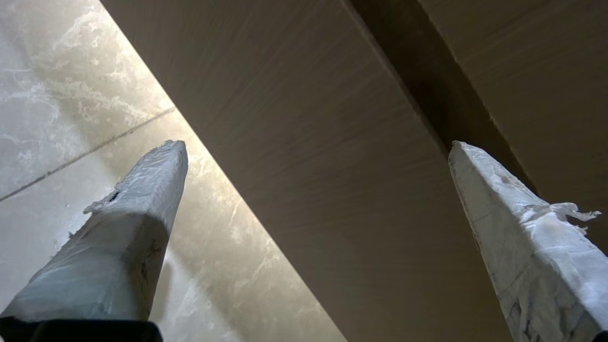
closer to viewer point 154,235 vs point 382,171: point 154,235
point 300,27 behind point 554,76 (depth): 2.9 inches
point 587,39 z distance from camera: 4.9 inches
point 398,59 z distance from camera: 7.3 inches
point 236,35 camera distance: 10.0 inches
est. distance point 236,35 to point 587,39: 7.9 inches
